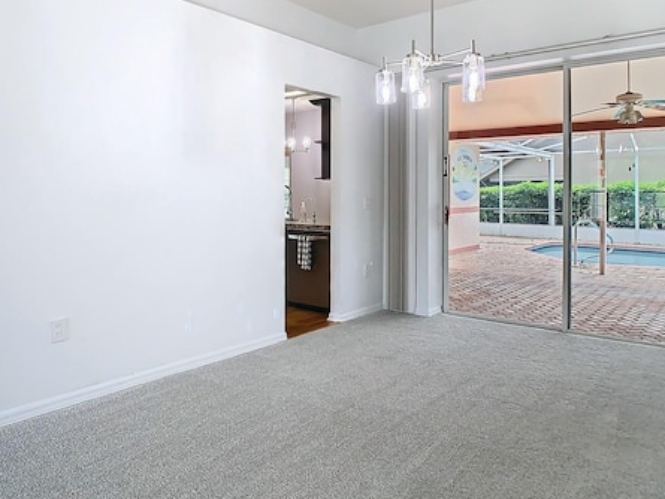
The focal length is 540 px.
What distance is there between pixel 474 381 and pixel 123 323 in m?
2.26

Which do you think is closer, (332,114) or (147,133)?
(147,133)

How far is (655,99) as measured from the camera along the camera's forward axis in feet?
15.6

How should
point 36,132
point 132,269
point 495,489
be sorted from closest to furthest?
1. point 495,489
2. point 36,132
3. point 132,269

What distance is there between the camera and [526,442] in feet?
8.76

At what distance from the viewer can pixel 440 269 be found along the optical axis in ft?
18.1

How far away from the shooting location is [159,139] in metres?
3.51

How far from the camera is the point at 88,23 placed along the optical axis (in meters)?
3.06

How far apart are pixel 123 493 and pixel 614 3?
4.64m

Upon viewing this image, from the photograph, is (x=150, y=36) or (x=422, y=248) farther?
(x=422, y=248)

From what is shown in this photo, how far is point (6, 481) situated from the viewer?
231 cm

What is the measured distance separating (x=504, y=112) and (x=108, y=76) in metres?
4.24

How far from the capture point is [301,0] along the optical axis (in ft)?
15.8

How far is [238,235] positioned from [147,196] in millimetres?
844

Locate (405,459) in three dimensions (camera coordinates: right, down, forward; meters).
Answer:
(0.33, 0.94, 2.50)

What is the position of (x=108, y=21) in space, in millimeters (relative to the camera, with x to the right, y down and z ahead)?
(-1351, -1375, 3159)

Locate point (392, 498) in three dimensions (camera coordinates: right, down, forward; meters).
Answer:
(0.23, 0.97, 2.18)

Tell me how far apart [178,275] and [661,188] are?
408 cm

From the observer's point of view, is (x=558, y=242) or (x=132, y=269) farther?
(x=558, y=242)

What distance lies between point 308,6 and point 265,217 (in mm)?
2155

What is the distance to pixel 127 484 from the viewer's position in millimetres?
2280

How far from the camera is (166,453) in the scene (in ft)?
8.38

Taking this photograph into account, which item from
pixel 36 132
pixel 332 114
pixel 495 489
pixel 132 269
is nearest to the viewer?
pixel 495 489
